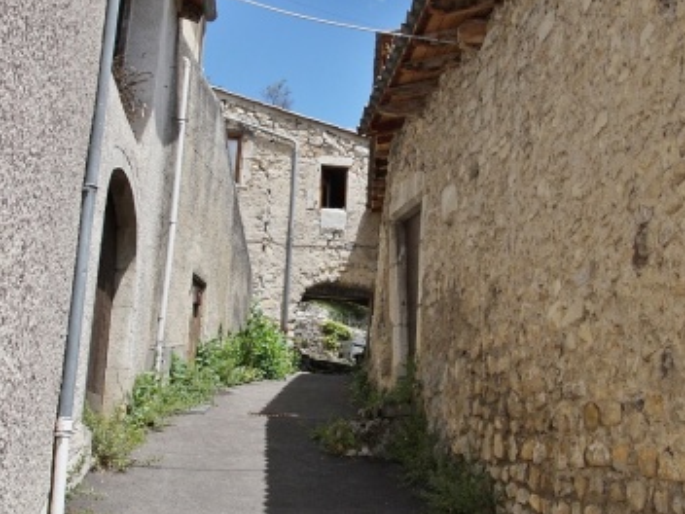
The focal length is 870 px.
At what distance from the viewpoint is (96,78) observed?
4.44 meters

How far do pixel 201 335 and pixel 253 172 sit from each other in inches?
241

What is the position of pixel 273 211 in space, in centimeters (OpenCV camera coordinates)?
(-128, -86, 1634)

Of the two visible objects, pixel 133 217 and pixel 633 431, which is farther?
pixel 133 217

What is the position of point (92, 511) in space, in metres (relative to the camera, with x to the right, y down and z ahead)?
(-1.34, 1.36, 4.83)

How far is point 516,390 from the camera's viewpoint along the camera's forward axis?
4695 millimetres

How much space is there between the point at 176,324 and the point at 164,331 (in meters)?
0.61

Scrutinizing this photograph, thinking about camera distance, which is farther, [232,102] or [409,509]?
[232,102]

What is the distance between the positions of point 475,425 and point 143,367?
138 inches

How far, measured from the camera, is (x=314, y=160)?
54.6 feet

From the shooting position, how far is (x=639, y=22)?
3.49 metres

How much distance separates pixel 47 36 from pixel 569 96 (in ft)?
8.29

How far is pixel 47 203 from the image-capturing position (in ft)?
10.3

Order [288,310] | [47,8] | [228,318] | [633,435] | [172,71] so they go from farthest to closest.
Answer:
1. [288,310]
2. [228,318]
3. [172,71]
4. [633,435]
5. [47,8]

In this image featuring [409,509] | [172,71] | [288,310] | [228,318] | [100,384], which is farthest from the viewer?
[288,310]

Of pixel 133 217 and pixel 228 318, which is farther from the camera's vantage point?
pixel 228 318

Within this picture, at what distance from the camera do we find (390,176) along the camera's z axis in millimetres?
8893

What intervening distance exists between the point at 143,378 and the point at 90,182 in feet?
11.4

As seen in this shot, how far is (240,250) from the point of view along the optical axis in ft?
44.9

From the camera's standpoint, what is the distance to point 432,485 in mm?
5547

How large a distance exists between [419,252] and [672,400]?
4349 millimetres

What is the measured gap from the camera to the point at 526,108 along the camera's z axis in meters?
4.87

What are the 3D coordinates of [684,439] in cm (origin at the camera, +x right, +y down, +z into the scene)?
(116, 62, 296)
